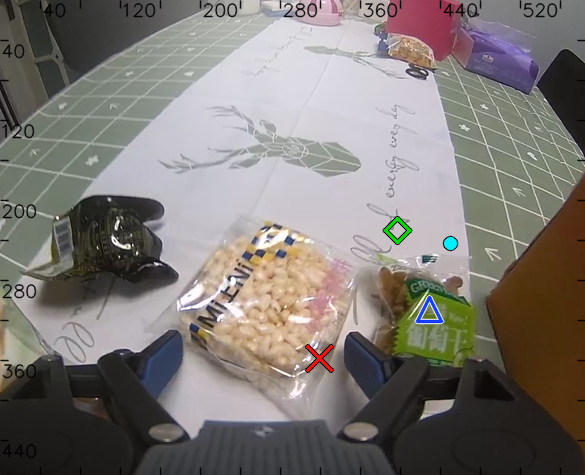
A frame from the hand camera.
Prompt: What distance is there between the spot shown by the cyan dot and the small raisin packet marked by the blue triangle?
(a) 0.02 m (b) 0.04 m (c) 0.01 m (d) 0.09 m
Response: d

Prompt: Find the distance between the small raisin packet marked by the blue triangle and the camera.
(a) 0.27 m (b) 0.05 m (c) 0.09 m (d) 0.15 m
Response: d

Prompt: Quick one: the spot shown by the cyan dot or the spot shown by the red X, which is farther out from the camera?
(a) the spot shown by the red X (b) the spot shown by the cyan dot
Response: b

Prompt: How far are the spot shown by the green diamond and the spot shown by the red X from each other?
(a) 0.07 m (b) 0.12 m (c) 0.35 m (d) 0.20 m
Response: b

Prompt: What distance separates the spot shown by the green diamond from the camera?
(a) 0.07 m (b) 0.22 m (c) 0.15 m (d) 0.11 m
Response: b

